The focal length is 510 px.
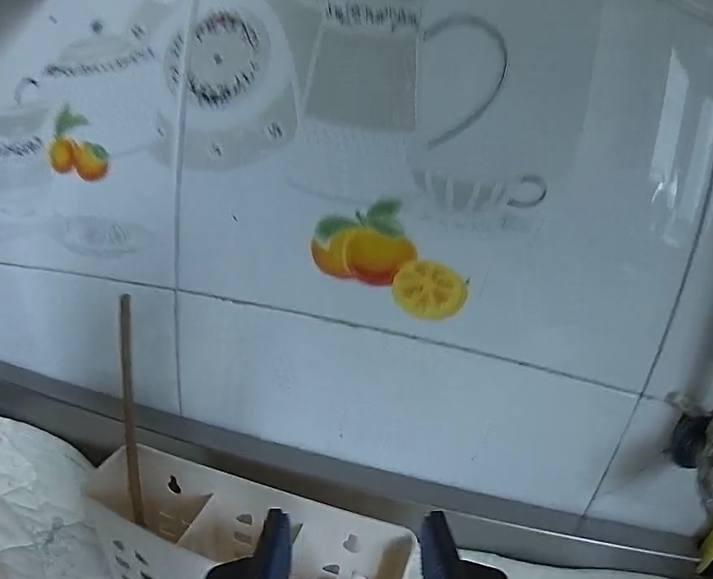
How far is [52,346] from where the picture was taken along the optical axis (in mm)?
401

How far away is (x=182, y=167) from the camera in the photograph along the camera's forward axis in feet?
1.055

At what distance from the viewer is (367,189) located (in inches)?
11.85

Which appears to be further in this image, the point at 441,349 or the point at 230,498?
the point at 441,349

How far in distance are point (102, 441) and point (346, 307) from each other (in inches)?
9.76

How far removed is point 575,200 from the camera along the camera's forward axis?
10.77 inches

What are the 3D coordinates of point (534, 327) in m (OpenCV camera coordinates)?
(0.111, 0.021, 0.301)

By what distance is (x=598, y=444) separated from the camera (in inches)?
12.27

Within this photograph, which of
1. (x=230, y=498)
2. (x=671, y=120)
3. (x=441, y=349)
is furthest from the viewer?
(x=441, y=349)

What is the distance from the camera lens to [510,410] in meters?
0.320

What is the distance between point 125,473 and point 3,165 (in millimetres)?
290

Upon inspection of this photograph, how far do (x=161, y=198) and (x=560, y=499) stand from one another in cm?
36.2

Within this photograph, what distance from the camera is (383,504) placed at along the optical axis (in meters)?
0.339

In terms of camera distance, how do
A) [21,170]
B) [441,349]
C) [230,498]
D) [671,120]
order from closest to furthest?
[671,120]
[230,498]
[441,349]
[21,170]

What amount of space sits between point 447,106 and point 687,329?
20.2 centimetres

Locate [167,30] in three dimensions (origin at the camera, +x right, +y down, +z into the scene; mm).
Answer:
(-123, -182, 294)

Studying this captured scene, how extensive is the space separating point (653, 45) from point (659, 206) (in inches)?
3.88

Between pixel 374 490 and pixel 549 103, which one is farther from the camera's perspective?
pixel 374 490

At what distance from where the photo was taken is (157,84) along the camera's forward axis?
0.307 m

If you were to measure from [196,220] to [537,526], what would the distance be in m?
0.325

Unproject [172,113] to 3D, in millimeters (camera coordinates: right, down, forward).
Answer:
(-120, -123, 312)

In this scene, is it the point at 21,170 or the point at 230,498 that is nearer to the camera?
the point at 230,498

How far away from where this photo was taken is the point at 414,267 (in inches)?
12.16
